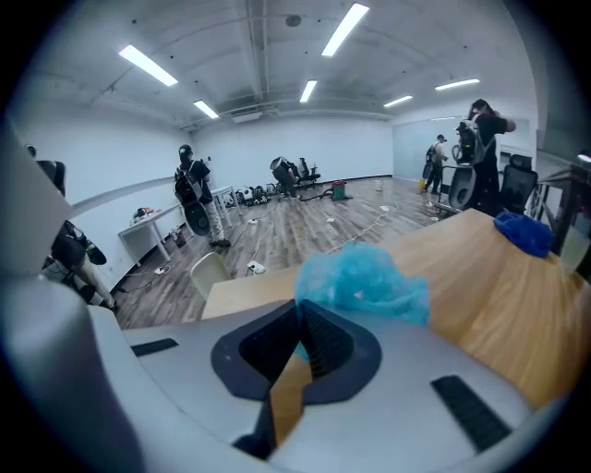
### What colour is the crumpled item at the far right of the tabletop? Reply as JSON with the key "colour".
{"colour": "blue"}

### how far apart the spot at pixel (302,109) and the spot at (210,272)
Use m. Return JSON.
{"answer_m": 5.35}

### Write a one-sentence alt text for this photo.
A wide-angle view from a gripper shows crumpled plastic on a wooden table, with several people standing in a white-walled room beyond.

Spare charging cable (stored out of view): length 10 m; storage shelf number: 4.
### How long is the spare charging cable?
The spare charging cable is 10 m long.

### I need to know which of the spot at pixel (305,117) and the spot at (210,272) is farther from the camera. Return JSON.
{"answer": "spot at pixel (305,117)"}

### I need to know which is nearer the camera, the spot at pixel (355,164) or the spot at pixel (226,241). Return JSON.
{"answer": "spot at pixel (226,241)"}

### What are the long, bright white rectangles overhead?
Ceiling lights

